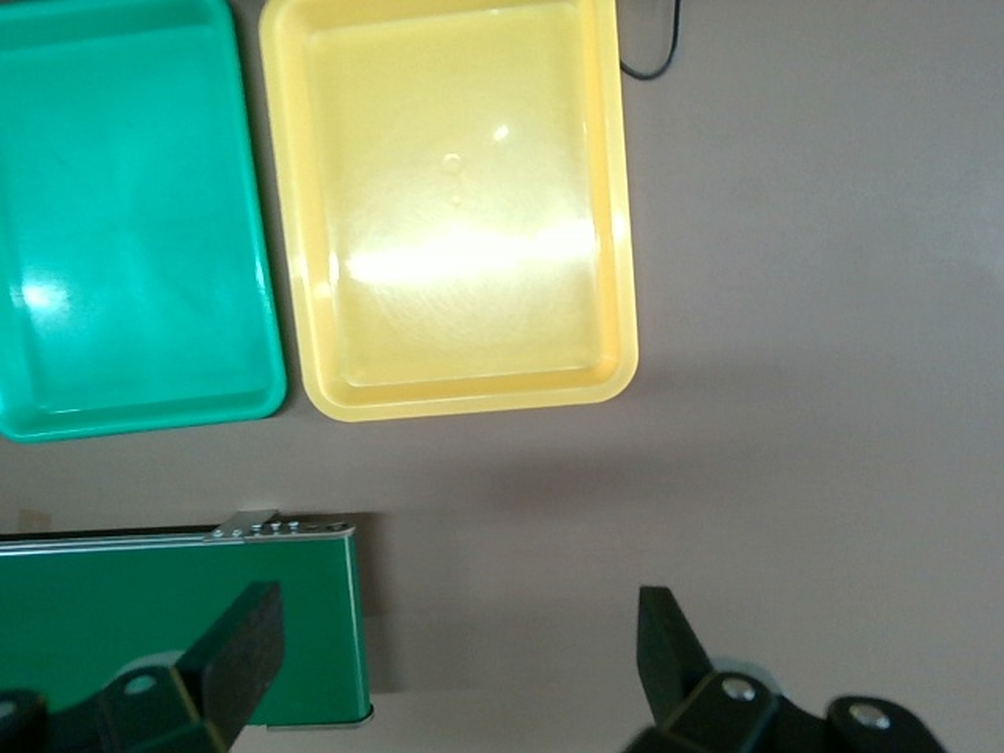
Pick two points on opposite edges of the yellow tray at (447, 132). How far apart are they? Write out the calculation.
Actual span ~ 26.5 cm
Opposite edges: (282, 212), (626, 189)
Span in the image = sqrt((626 - 282)**2 + (212 - 189)**2) = 345 px
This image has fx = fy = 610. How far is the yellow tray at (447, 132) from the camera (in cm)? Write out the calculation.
Distance from the camera = focal length * actual span / span in the image = 610 * 26.5 / 345 = 46.9 cm
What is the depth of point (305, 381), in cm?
48.4
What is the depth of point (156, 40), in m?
0.480
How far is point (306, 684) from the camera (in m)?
0.470
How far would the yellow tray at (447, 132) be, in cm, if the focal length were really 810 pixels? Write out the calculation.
Distance from the camera = focal length * actual span / span in the image = 810 * 26.5 / 345 = 62.2 cm
